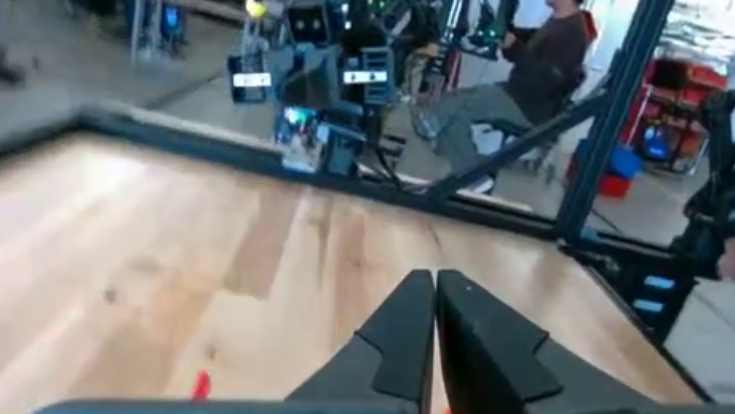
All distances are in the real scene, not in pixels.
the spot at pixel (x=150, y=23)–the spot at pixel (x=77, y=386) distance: 523.4 centimetres.
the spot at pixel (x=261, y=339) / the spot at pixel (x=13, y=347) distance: 15.9 centimetres.
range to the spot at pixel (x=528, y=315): 54.6 centimetres.
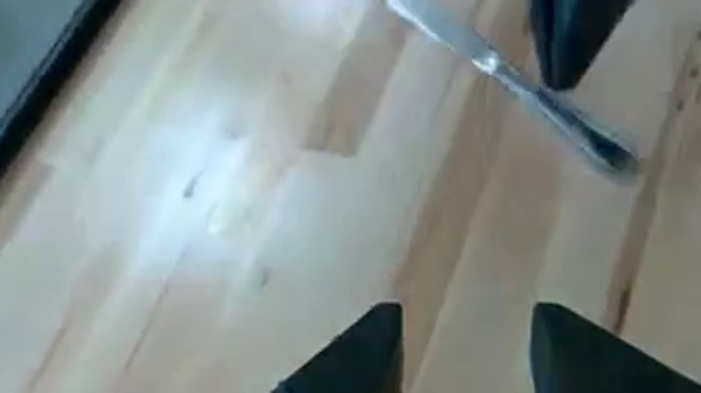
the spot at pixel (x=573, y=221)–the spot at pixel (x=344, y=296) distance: 12.6 centimetres.
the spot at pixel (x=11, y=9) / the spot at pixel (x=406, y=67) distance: 293.1 centimetres.
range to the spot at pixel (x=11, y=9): 291.0 centimetres.
